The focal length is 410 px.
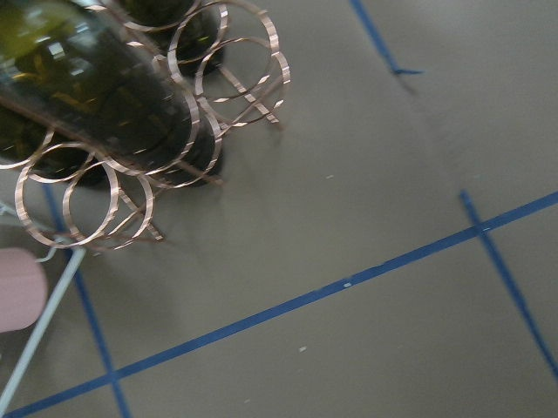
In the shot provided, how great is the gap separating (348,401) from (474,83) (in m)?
0.333

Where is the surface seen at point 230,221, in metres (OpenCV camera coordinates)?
(-0.051, 0.011, 0.421)

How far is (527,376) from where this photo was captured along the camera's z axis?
1.184ft

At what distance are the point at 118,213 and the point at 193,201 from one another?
0.084 m

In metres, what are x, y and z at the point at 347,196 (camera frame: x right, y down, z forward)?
(0.068, -0.015, 0.406)

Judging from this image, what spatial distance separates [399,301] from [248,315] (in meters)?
0.148

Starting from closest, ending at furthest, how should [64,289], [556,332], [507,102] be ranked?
[556,332], [507,102], [64,289]

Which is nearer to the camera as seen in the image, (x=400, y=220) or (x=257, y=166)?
(x=400, y=220)

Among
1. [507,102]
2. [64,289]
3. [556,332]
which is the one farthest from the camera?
[64,289]

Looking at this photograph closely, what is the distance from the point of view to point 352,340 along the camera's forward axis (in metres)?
0.389

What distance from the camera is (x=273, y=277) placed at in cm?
40.8

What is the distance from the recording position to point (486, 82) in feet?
1.313

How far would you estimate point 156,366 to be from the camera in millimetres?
415

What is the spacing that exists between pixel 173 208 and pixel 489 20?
37.7 centimetres

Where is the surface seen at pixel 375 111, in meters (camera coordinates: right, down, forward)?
(0.098, -0.102, 0.413)

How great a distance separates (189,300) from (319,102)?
246 mm

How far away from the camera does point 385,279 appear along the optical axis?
39.0cm

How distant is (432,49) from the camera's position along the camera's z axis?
1.352 ft

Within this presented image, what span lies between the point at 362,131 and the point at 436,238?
128 mm

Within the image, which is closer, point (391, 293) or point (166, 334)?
point (391, 293)

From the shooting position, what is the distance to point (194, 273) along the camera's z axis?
0.420 m

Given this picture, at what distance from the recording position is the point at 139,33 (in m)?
0.379

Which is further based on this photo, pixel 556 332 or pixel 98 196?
pixel 98 196
